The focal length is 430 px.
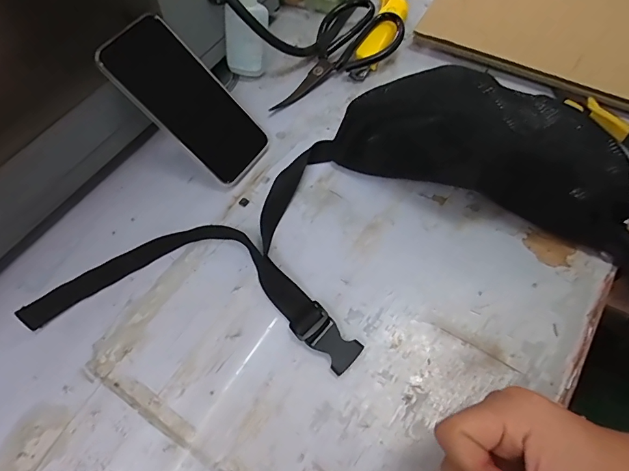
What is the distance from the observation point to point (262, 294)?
0.38m

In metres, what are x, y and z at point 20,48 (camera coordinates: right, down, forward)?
(-0.289, -0.184, 0.423)

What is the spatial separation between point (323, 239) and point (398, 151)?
0.357ft

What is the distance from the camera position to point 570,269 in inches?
14.88

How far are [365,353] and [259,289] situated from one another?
10.9cm

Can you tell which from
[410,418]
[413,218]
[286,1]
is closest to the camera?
[410,418]

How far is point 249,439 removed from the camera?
0.32 meters

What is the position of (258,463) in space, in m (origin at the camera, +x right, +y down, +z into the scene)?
(-0.042, 0.168, 0.315)

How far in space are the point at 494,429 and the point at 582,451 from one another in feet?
0.16

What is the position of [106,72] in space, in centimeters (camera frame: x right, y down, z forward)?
(-18.6, -14.7, 38.5)

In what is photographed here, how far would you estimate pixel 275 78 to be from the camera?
0.53 meters

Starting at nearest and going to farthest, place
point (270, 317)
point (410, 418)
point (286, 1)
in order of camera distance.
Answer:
point (410, 418)
point (270, 317)
point (286, 1)

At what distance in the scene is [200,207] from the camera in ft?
1.42

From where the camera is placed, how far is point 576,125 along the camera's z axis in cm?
40.0

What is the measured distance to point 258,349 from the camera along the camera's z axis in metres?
0.36

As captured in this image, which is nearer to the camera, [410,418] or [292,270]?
[410,418]

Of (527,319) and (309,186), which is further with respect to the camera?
(309,186)

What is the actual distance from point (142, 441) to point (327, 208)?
0.25m

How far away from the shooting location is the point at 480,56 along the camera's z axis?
1.654 ft

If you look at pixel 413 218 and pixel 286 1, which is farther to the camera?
pixel 286 1

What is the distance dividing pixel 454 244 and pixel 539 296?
8.4 centimetres

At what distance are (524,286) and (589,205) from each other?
9.3 centimetres

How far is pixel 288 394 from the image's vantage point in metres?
0.34
